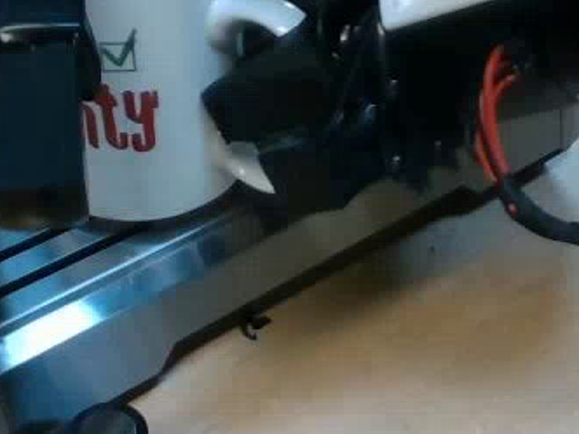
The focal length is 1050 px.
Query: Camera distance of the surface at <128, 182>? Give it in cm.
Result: approximately 38.1cm
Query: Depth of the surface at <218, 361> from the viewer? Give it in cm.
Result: approximately 42.6cm
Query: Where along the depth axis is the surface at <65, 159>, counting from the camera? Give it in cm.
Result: approximately 22.8cm
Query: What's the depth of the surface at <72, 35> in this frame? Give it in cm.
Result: approximately 25.4cm
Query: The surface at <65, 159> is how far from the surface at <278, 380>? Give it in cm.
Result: approximately 21.1cm
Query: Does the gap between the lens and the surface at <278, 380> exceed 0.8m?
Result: no
